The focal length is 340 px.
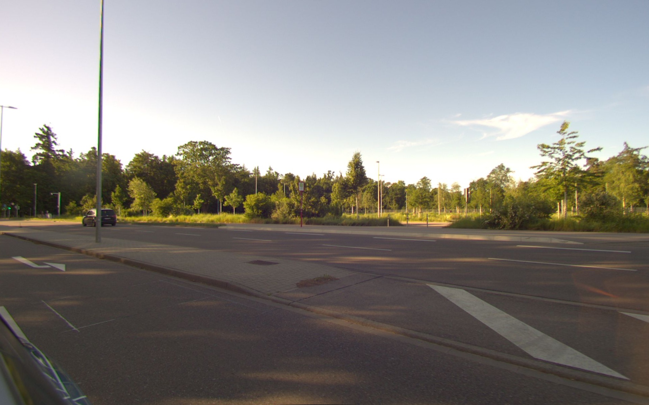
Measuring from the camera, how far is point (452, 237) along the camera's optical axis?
49.6ft

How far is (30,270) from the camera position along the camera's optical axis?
29.0 ft

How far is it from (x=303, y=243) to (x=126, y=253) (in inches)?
246

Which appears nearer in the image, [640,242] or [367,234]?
[640,242]

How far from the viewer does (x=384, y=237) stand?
1647 cm

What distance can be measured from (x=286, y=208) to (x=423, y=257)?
24613 millimetres

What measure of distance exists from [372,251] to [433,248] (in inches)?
88.8

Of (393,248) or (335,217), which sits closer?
(393,248)

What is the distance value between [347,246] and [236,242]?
5170 mm

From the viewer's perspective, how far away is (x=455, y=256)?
967cm

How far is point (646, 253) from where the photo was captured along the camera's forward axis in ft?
31.8

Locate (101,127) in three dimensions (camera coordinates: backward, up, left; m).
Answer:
(-14.76, 3.17, 9.52)

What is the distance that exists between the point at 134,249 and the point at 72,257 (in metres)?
1.93

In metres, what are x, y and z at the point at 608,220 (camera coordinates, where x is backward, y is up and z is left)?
(-18.55, -1.05, -15.89)

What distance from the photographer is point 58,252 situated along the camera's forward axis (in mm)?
12756

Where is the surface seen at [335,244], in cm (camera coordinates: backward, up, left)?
(-1346, -167, -66)

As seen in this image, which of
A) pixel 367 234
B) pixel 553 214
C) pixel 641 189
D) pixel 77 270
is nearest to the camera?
pixel 77 270

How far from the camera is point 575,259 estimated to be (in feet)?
28.8

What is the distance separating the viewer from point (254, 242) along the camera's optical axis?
48.4 feet

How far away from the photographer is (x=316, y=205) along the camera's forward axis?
106 feet

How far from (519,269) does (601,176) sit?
1647 centimetres

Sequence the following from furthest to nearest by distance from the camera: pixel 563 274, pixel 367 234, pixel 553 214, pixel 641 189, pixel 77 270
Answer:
pixel 641 189 → pixel 553 214 → pixel 367 234 → pixel 77 270 → pixel 563 274
